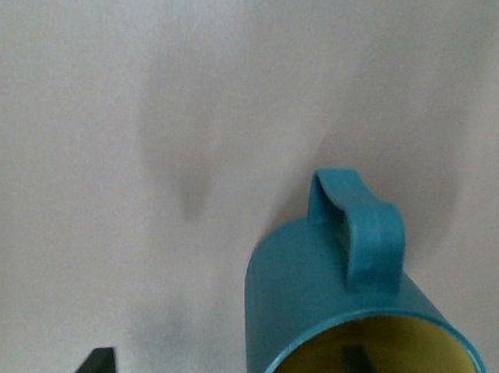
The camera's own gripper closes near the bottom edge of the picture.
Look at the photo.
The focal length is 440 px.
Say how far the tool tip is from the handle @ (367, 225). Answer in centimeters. ~7.1 cm.
